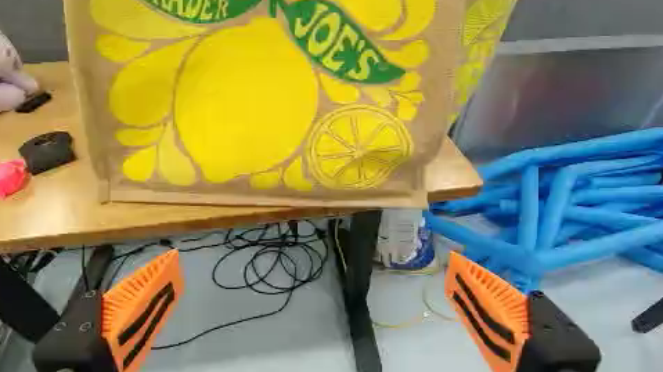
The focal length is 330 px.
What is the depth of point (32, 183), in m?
0.473
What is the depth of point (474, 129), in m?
1.273
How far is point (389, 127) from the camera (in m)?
0.376
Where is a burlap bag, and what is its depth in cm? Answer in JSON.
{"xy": [252, 109], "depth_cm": 40.1}
